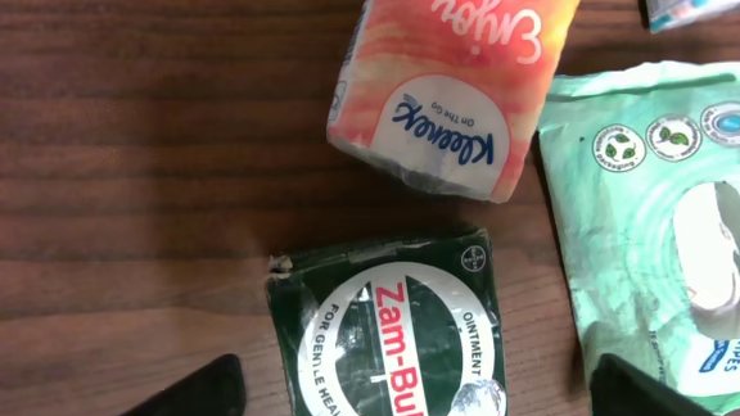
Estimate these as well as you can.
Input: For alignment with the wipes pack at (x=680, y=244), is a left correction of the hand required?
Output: no
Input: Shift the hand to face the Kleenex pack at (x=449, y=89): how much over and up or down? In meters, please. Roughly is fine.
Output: right: 0.01 and up: 0.06
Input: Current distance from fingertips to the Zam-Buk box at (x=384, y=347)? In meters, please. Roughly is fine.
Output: 0.02
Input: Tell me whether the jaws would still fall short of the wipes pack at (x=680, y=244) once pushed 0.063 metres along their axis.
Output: no
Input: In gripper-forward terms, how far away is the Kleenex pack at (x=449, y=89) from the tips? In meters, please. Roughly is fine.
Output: 0.04
